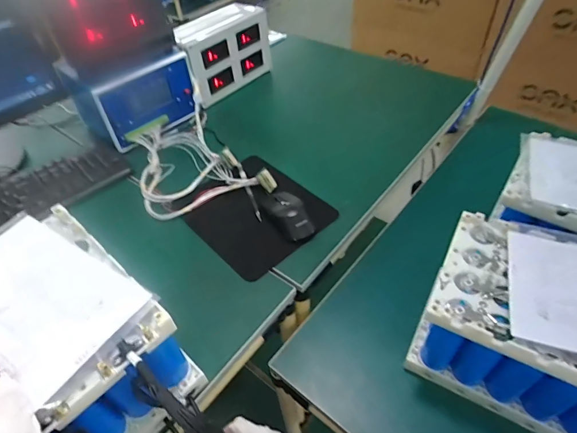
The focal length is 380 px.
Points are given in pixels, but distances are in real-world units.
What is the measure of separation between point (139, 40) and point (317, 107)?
19.83 inches

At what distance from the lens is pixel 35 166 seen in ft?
2.43

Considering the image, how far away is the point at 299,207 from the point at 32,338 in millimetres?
398

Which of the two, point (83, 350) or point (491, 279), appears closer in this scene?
point (83, 350)

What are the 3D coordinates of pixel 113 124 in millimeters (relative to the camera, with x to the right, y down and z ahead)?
(-338, -178, 739)

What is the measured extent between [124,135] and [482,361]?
724mm

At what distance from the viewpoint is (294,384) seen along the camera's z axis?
1.753ft

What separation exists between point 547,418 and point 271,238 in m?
0.42

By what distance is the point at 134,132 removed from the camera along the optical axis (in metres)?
0.77

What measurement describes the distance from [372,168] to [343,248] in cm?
46.1

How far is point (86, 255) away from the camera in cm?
40.5

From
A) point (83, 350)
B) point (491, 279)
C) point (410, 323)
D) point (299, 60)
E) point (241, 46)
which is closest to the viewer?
point (83, 350)

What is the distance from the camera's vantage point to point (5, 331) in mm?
345

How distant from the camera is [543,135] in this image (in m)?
0.59

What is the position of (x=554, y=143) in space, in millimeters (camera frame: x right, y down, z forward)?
(400, -110, 573)

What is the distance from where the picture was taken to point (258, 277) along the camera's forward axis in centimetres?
57.6

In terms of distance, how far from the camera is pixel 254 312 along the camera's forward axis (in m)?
0.55

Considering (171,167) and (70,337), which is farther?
(171,167)

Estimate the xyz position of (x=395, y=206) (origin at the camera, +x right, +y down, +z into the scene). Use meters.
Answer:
(0.327, -0.031, 1.168)

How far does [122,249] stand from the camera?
2.026 feet

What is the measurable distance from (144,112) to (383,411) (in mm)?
685

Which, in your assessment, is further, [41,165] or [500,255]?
[41,165]

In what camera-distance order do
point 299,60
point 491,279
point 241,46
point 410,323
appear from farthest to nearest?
point 299,60 → point 241,46 → point 410,323 → point 491,279
